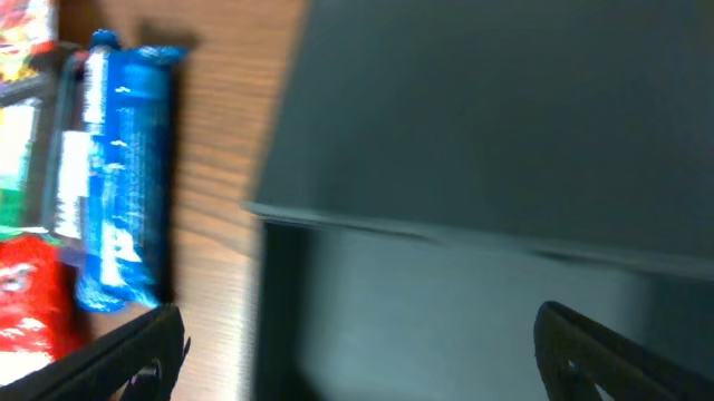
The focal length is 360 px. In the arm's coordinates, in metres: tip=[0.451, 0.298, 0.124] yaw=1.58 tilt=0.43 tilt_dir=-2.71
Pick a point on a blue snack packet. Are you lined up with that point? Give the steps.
Blue snack packet: pixel (127, 207)
Going straight down, the gripper lands at: (393, 247)
Offset right in the picture ≈ -0.152 m
Offset up in the picture ≈ 0.025 m
Picture right, in the arm's axes = (cos(yaw), sin(yaw)) = (cos(1.58), sin(1.58)) = (-0.009, 1.000)
Picture up, in the arm's axes = (-sin(yaw), cos(yaw)) = (-1.000, -0.009)
Move = offset right * picture right + offset up * picture up = -0.152 * (-0.009, 1.000) + 0.025 * (-1.000, -0.009) = (-0.024, -0.152) m
New position = tip + move = (0.451, 0.298) + (-0.024, -0.152) = (0.427, 0.146) m
Length of the move = sqrt((-0.024)^2 + (-0.152)^2) = 0.154 m
Lined up (within 0.02 m)? 0.154 >= 0.02, so no
